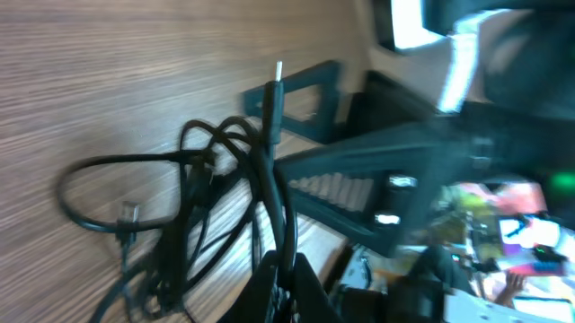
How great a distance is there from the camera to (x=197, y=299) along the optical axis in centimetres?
26.9

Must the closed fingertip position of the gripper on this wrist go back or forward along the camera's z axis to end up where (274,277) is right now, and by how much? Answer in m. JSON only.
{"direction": "back", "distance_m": 0.022}

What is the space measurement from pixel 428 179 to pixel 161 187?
216 millimetres

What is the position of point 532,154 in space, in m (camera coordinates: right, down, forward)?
(0.145, -0.005, 0.171)

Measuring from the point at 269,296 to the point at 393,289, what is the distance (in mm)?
368

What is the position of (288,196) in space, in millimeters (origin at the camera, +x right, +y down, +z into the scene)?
(0, 13, 111)

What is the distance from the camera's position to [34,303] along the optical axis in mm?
179

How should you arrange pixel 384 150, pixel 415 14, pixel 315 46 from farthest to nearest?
pixel 315 46, pixel 415 14, pixel 384 150

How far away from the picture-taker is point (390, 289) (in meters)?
0.38

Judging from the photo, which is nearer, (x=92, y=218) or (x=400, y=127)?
(x=400, y=127)

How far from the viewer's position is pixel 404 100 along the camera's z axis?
15.8cm

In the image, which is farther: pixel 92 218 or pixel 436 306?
pixel 436 306

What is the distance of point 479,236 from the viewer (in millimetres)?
1956

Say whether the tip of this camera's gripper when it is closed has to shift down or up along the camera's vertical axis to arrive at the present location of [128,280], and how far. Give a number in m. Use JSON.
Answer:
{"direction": "down", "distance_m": 0.058}

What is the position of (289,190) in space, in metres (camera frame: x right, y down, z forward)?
(0.001, 0.011, 0.112)

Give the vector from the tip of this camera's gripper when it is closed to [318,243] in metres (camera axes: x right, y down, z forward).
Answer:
(0.047, 0.090, 0.350)

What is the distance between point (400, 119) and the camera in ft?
0.51

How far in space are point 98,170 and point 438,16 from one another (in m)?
0.24

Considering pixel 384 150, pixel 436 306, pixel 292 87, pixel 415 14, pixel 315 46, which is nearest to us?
pixel 384 150

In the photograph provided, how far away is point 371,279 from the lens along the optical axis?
1.676 feet

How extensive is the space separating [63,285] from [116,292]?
36 millimetres

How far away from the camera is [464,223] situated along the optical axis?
2009mm

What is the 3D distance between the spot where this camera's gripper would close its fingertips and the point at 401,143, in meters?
0.07

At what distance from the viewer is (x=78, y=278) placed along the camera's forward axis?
199 millimetres

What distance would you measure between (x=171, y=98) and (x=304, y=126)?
0.14 meters

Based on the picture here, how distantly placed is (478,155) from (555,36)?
0.07 metres

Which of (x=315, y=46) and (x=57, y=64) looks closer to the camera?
(x=57, y=64)
